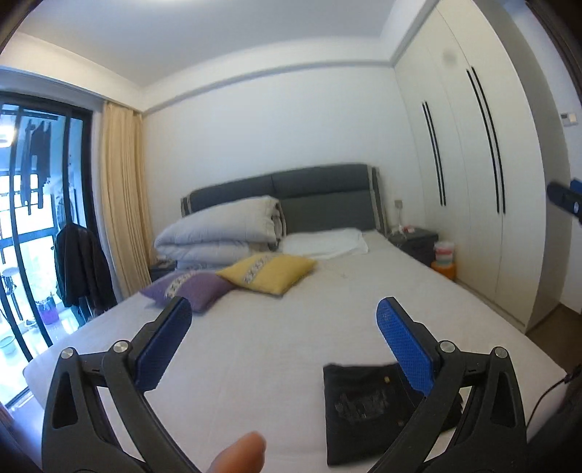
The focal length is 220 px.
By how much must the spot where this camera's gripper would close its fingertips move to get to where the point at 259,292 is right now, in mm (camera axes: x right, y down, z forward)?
(-145, 268, 1021)

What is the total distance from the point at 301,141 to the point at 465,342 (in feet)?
7.51

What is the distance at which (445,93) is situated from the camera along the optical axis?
1309 mm

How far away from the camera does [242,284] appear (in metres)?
1.18

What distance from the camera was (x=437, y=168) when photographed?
70.83 inches

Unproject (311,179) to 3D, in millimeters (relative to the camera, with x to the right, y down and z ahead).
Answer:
(240, -554, 2177)

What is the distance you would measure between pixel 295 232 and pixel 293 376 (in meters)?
1.63

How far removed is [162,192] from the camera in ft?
8.07

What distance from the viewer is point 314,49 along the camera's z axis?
202.2 centimetres

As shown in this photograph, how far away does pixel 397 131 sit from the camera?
2159 millimetres

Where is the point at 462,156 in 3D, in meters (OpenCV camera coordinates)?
(1.497, -0.667, 1.388)

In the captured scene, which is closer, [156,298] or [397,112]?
[156,298]

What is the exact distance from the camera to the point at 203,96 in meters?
2.27

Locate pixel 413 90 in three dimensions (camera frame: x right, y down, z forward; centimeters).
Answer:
(138.8, -158.8, 179.9)

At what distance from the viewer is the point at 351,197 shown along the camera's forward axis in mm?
2152

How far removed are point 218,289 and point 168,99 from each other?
2.58m

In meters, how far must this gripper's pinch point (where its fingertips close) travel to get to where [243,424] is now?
0.47

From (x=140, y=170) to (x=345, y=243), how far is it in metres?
2.62

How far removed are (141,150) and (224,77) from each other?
144.8 centimetres

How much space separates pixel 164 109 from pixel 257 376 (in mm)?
3124

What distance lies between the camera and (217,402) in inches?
17.19

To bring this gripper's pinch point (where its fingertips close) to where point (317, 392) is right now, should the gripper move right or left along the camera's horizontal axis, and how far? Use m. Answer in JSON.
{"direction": "right", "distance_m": 0.075}

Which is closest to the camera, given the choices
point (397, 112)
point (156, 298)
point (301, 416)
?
point (301, 416)

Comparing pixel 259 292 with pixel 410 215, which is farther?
pixel 410 215

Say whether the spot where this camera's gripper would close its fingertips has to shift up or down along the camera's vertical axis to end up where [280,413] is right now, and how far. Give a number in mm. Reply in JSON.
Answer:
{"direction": "down", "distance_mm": 375}

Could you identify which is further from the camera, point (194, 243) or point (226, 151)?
point (226, 151)

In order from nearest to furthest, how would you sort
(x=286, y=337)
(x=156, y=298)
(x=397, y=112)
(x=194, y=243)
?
(x=286, y=337) < (x=156, y=298) < (x=194, y=243) < (x=397, y=112)
